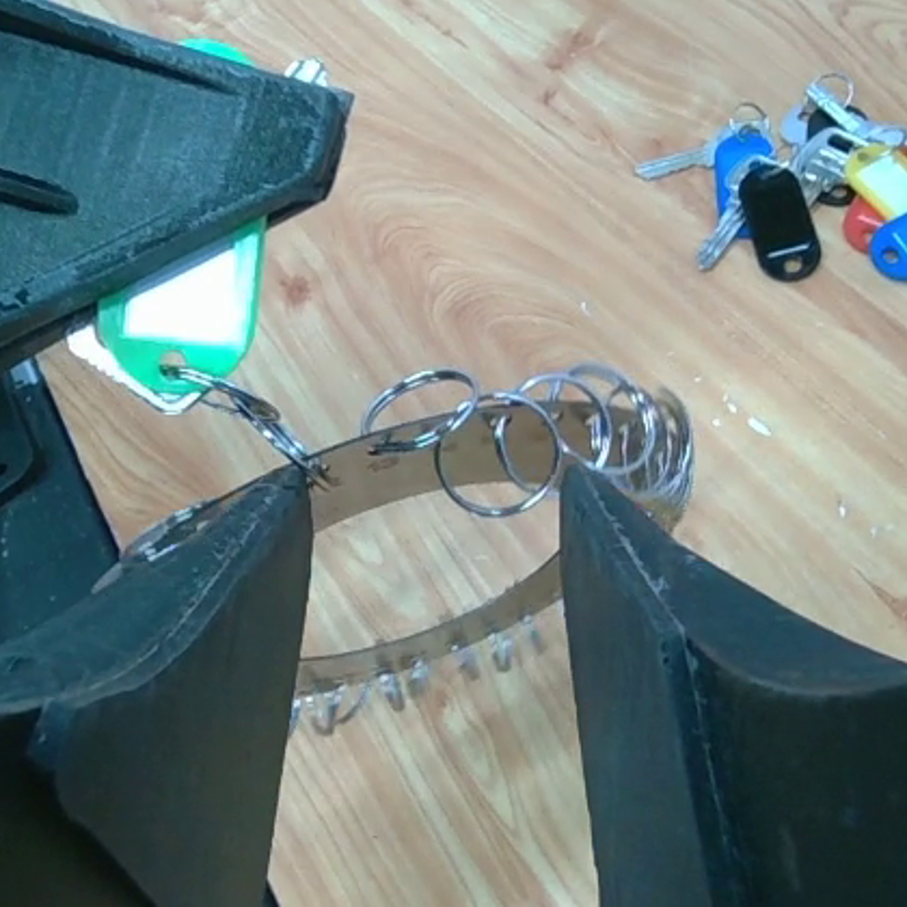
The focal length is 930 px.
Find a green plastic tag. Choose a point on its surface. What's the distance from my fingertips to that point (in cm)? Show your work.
Where the fingertips would meet: pixel (398, 496), depth: about 14.9 cm
Green plastic tag: pixel (180, 322), depth: about 12.6 cm
Ahead = object depth - fingertip depth = 12.6 - 14.9 = -2.3 cm
Right of the fingertips: about -2.9 cm
Down from the fingertips: about -2.6 cm
Total distance = sqrt(ahead^2 + right^2 + down^2) = sqrt((-2.3)^2 + (-2.9)^2 + (-2.6)^2) = 4.5 cm
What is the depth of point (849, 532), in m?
0.283
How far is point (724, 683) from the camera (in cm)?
6.2
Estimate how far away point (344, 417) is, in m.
0.359
